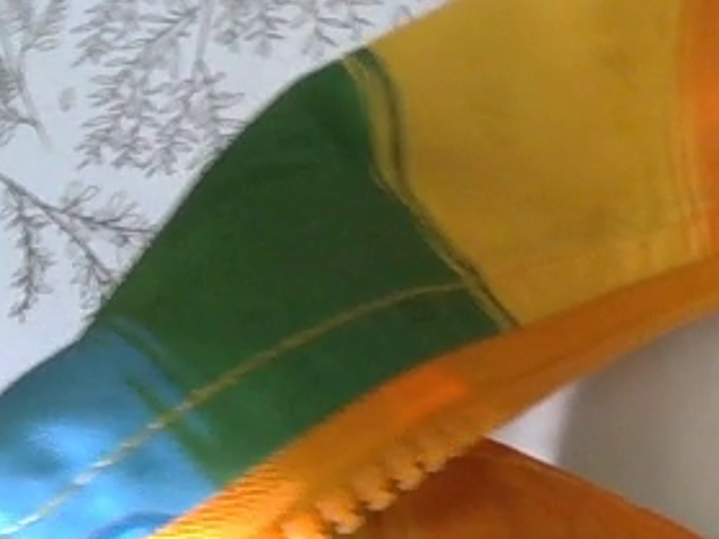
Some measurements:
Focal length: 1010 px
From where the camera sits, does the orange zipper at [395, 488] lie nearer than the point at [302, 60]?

yes

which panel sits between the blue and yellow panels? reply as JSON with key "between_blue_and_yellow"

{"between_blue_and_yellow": "green panel"}

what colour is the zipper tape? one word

Orange

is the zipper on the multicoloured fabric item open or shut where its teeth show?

The zipper is open where its teeth show.

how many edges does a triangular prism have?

Nine edges

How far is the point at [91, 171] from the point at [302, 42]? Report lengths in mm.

Looks like 58 mm.

